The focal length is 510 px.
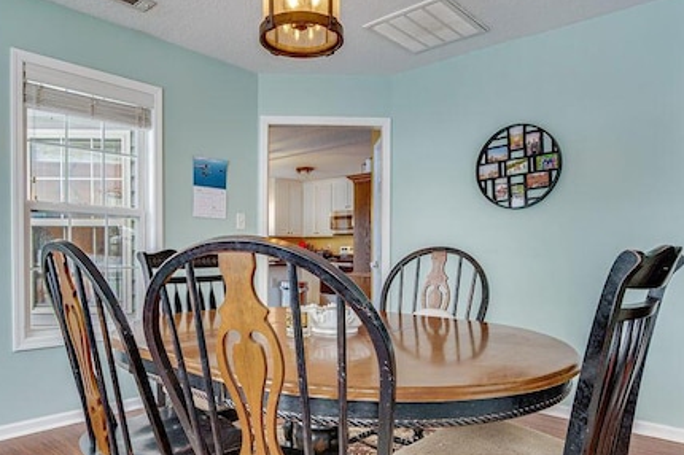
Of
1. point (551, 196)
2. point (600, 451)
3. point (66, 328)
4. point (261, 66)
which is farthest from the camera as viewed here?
point (261, 66)

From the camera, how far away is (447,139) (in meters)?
3.79

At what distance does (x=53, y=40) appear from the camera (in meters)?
2.89

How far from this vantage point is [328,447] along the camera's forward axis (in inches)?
65.3

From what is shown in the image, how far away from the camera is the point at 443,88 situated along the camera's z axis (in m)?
3.84

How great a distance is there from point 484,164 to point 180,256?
9.82ft

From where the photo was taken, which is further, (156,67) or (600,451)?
(156,67)

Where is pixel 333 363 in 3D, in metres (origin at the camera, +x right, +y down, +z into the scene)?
(-0.02, 0.33, 1.20)

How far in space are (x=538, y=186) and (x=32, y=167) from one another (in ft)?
10.0

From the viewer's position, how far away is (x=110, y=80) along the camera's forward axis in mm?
3130

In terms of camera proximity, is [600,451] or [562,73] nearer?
[600,451]

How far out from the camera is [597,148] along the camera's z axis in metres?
3.15

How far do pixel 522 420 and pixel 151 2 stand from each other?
3.28 metres

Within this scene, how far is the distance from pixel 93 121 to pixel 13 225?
0.81 meters

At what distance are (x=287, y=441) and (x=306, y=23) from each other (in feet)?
5.15

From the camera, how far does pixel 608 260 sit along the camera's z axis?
304 centimetres

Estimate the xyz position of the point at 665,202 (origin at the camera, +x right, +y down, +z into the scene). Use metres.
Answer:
(1.78, -0.13, 2.89)

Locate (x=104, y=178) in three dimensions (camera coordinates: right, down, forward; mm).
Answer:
(-1504, -300, 3159)

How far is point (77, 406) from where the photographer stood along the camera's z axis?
283 centimetres

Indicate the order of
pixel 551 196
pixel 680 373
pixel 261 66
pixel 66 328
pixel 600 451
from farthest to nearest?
pixel 261 66 → pixel 551 196 → pixel 680 373 → pixel 66 328 → pixel 600 451

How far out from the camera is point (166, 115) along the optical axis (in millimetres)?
3445

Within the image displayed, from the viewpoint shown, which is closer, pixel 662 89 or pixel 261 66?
pixel 662 89

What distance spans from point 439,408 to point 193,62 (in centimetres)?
327
